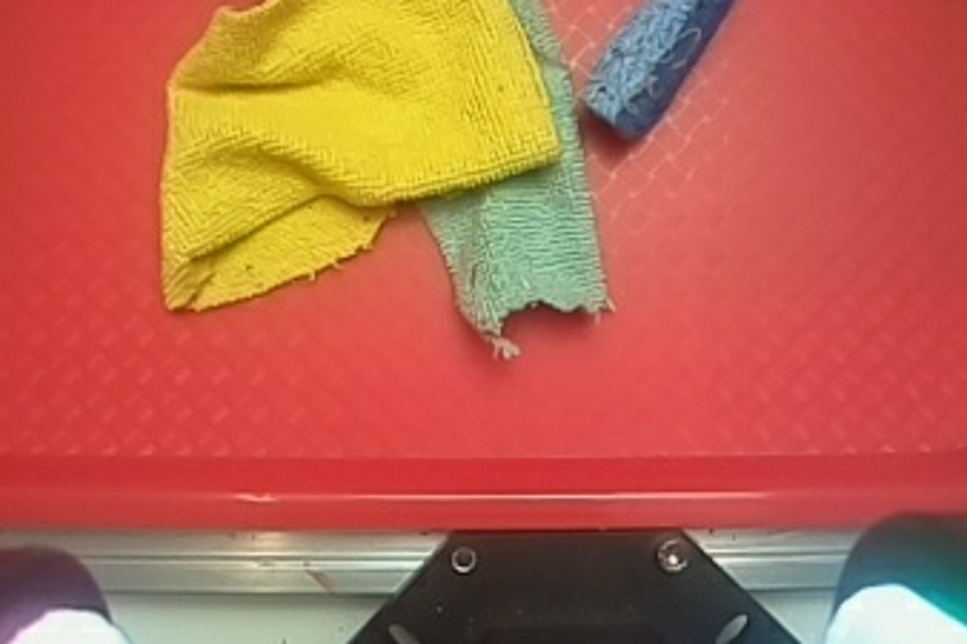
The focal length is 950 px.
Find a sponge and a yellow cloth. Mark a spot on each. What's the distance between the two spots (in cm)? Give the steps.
Sponge: at (668, 30), depth ≈ 26.8 cm
Yellow cloth: at (344, 98), depth ≈ 27.8 cm
Difference across the image ≈ 9.5 cm
Depth difference = 27.8 − 26.8 = 1.0 cm
Distance = √(difference across the image² + depth difference²) = √(9.5² + 1.0²) = 9.6 cm
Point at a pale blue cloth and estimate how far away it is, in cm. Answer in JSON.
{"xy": [527, 187], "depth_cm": 27.5}
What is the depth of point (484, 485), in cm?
27.0
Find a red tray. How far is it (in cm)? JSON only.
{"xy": [439, 445], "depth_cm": 27.9}
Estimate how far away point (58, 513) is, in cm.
26.9
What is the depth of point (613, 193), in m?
0.28
